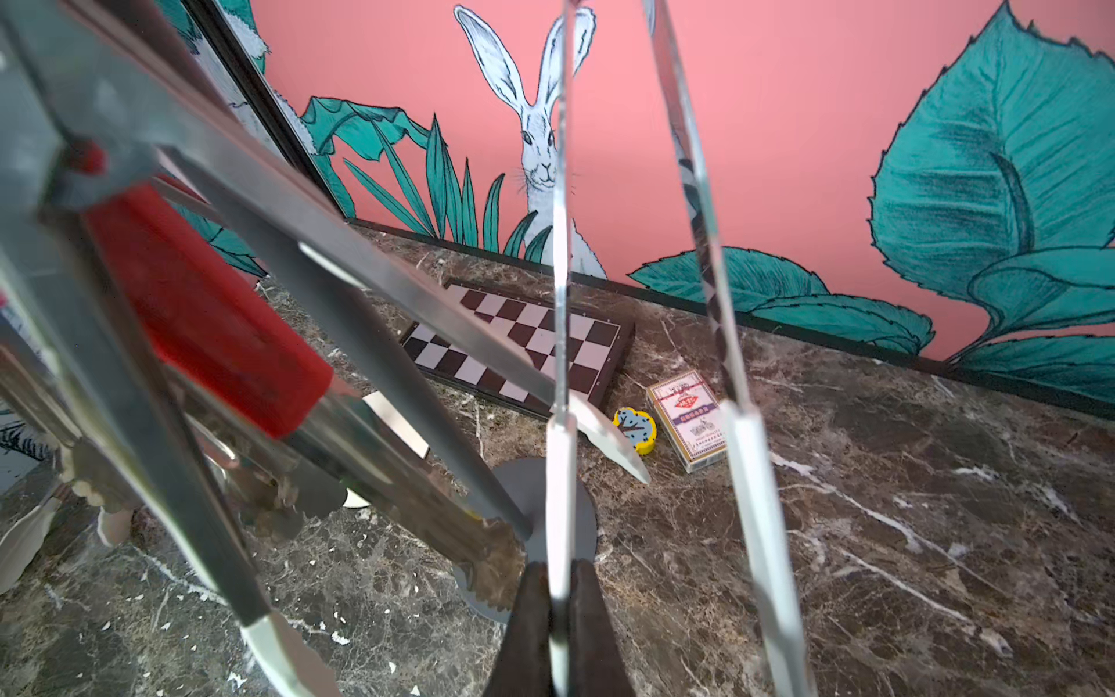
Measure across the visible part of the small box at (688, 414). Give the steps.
True span ≈ 9.0 cm
Opposite edges: (673, 377), (710, 463)
Apparent span = √((710 - 673)² + (463 - 377)²) = 94 px
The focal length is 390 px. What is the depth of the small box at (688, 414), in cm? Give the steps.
Depth = focal length × true span / apparent span = 390 × 9.0 / 94 = 37.3 cm
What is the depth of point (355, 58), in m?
0.535
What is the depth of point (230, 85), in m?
0.638
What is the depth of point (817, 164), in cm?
36.3
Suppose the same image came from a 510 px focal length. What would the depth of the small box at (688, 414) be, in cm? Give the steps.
Depth = focal length × true span / apparent span = 510 × 9.0 / 94 = 48.8 cm
